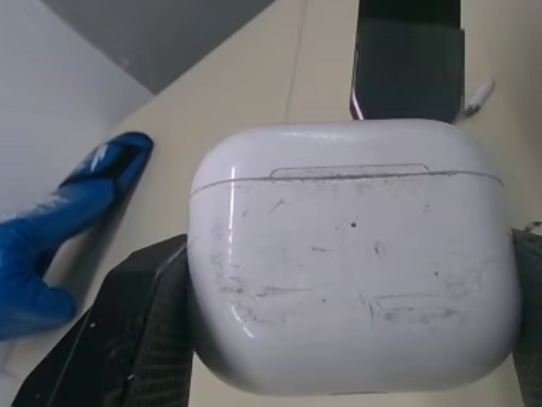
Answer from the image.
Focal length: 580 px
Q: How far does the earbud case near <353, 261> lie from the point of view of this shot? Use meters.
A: 0.084 m
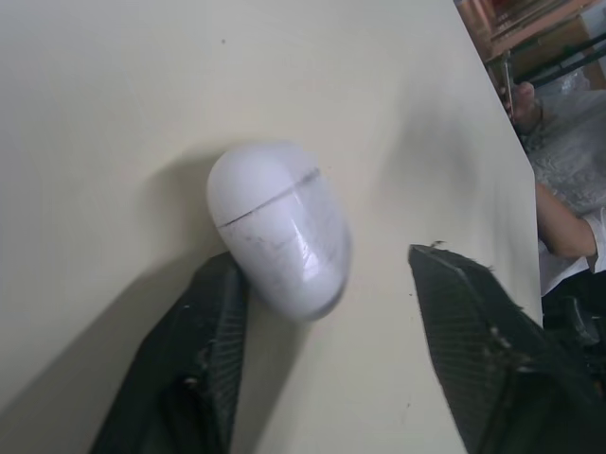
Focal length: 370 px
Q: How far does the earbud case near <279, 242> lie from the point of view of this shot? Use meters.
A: 0.082 m
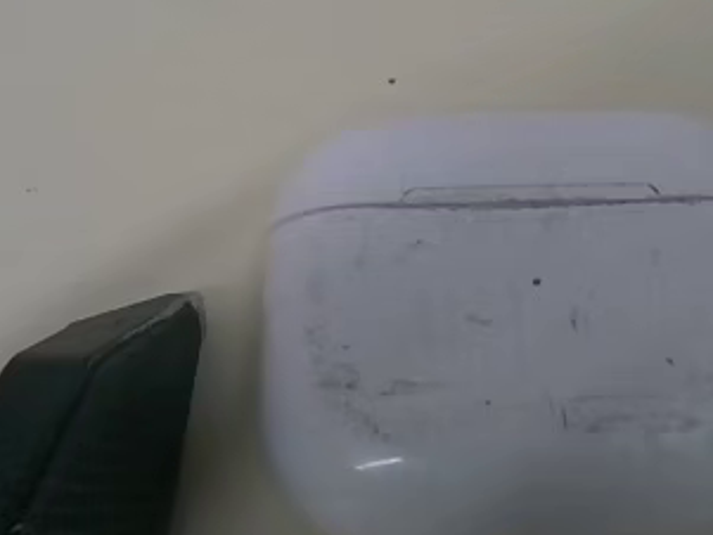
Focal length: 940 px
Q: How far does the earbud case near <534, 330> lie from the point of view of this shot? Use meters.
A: 0.085 m
